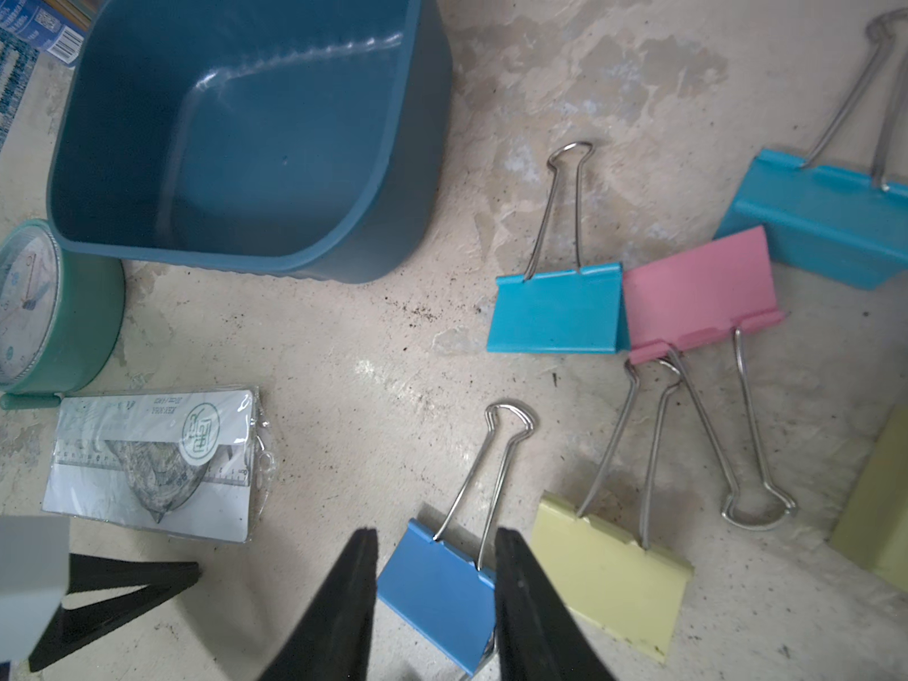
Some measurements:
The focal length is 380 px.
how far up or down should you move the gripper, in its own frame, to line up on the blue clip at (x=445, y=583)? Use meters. The gripper's vertical error to the blue clip at (x=445, y=583), expressed in its own frame, is 0.075 meters down.
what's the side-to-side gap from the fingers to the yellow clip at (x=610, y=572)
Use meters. The off-center distance of the yellow clip at (x=610, y=572) from the gripper centerline is 0.061 meters right.
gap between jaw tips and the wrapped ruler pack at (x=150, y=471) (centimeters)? The Euclidean distance from the gripper fingertips to the wrapped ruler pack at (x=150, y=471) is 26.2 centimeters.
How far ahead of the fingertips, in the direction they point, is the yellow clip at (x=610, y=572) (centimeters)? The approach depth from the fingertips to the yellow clip at (x=610, y=572) is about 2.4 centimeters.
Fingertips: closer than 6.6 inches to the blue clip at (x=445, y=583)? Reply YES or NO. YES
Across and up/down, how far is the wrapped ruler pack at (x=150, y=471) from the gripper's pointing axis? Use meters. In the tool frame, pointing the fingers straight at the wrapped ruler pack at (x=150, y=471) calls for a shift of 0.198 meters left and 0.107 meters down.
